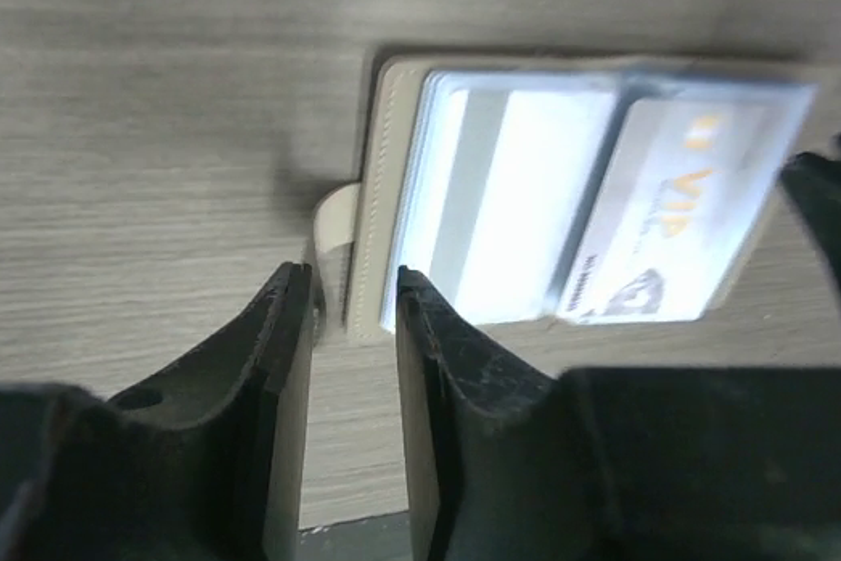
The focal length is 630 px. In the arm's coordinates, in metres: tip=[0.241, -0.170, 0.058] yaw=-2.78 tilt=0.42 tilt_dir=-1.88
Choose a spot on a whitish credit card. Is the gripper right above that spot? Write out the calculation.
Whitish credit card: pixel (695, 163)
Where the gripper would land: (313, 189)
Gap right in the image: about 0.120 m
Gap up in the image: about 0.001 m
Image right, in the arm's axes = (cos(yaw), sin(yaw)) = (cos(-2.78), sin(-2.78)) = (-0.935, -0.354)
Image up, in the arm's axes = (-sin(yaw), cos(yaw)) = (0.354, -0.935)
Move = gap right * image right + gap up * image up = 0.120 * (-0.935, -0.354) + 0.001 * (0.354, -0.935) = (-0.112, -0.043) m
New position = tip + move = (0.241, -0.170) + (-0.112, -0.043) = (0.129, -0.213) m
Length of the move = sqrt((-0.112)^2 + (-0.043)^2) = 0.120 m
Lined up (within 0.02 m)? 0.120 >= 0.02, so no
